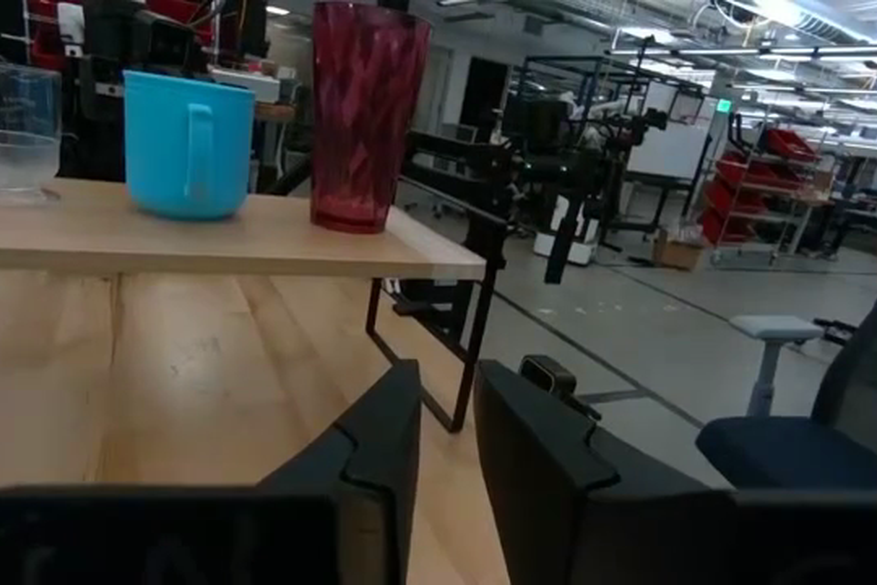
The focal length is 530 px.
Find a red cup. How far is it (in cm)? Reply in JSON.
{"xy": [369, 38], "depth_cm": 36.0}
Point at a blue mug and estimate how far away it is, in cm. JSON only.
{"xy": [189, 116], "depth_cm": 33.1}
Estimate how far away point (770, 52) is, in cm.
406.5
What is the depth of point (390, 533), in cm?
5.7
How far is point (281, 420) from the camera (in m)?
0.42
